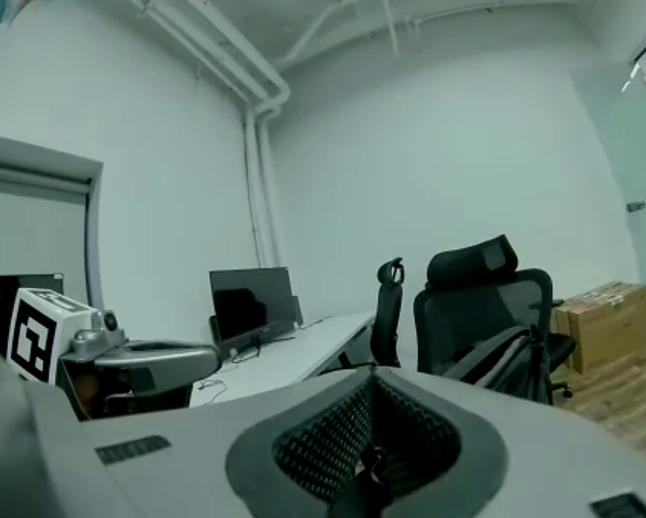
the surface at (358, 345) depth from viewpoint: 174 cm
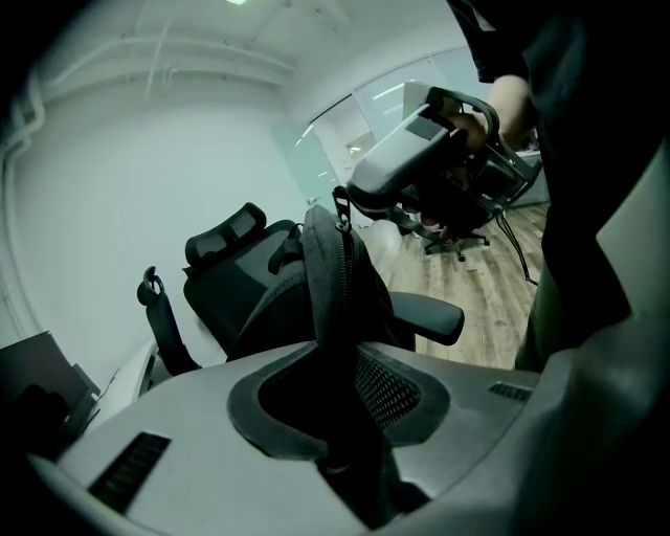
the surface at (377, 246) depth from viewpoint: 251 cm
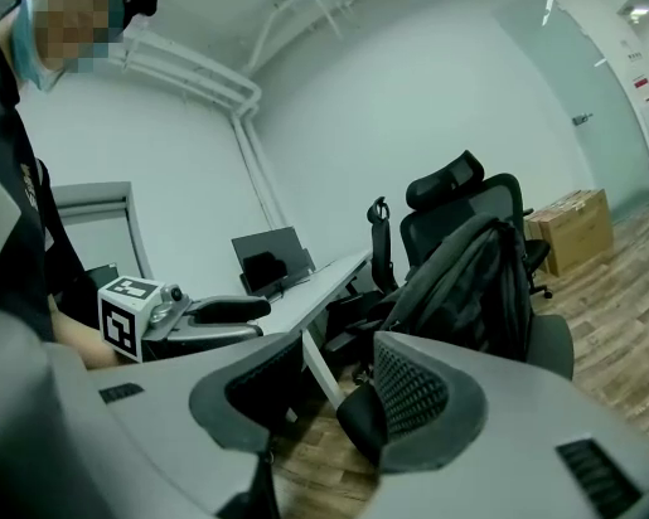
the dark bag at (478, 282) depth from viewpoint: 23 cm
